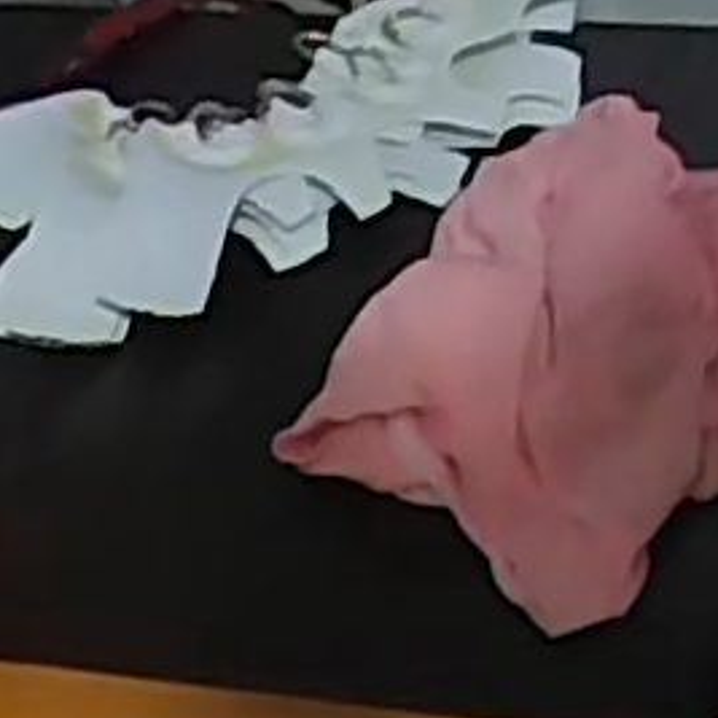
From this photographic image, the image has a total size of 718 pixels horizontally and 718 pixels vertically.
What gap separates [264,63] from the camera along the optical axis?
639 millimetres

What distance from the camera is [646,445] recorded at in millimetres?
467

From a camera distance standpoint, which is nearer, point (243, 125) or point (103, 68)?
point (243, 125)

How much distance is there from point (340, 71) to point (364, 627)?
0.203 meters

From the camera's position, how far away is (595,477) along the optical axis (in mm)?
457

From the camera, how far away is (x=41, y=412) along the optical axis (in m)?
0.578

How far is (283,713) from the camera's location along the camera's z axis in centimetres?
42.6

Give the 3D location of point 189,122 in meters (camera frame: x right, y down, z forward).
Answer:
(-0.059, -0.083, 0.603)

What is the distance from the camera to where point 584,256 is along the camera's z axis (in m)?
0.499

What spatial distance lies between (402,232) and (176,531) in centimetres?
13.1

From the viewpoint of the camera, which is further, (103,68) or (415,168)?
(103,68)

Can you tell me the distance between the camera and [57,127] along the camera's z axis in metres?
0.592

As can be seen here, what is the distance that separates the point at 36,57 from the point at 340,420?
0.274 metres

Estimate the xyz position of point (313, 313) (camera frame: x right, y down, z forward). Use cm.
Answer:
(-1.6, -1.5, 58.0)

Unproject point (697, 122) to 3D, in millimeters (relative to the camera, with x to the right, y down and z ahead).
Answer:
(133, -92, 655)

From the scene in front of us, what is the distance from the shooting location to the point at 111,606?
0.580 m

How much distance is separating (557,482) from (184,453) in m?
0.173

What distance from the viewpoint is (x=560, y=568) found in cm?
44.3

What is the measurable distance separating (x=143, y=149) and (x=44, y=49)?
0.120 m

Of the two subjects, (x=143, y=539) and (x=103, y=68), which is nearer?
(x=143, y=539)

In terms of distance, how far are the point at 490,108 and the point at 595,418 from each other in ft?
0.606
